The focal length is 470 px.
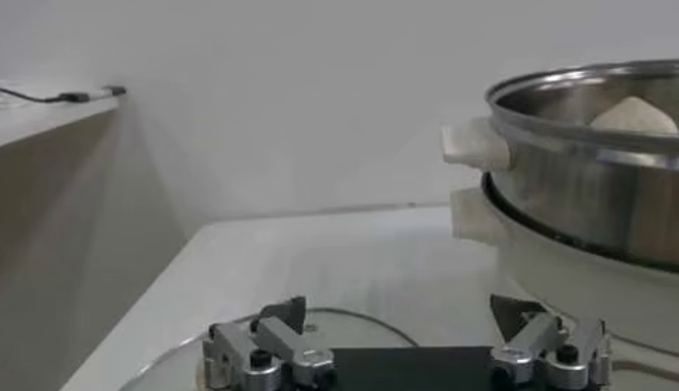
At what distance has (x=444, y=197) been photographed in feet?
2.34

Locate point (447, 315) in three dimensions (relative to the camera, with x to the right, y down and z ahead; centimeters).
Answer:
(10.9, 12.0, 45.7)

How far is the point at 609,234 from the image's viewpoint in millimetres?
247

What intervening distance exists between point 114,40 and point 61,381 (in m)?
0.65

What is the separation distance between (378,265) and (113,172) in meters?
0.46

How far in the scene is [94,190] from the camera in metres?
0.77

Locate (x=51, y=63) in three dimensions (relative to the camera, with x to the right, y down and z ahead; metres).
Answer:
(-0.418, -0.191, 0.703)

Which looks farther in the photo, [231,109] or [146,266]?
[146,266]

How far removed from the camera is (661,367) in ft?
0.82

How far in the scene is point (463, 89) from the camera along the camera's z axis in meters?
0.66

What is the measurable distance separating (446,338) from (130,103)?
56.8 centimetres

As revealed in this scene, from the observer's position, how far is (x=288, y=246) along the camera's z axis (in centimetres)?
64.8

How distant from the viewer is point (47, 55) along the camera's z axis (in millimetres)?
699

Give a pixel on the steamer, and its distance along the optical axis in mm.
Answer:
(654, 215), 228 mm

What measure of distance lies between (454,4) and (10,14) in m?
0.62

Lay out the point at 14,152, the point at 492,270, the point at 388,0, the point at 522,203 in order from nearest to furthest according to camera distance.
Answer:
the point at 522,203
the point at 492,270
the point at 388,0
the point at 14,152

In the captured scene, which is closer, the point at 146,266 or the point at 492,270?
the point at 492,270

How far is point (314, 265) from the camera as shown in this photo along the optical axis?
1.944 ft
